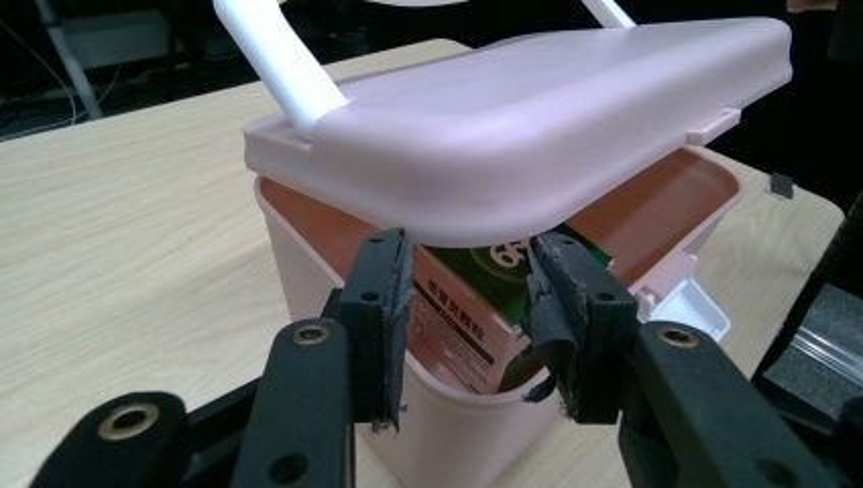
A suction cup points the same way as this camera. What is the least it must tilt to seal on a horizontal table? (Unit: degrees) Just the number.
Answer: 48
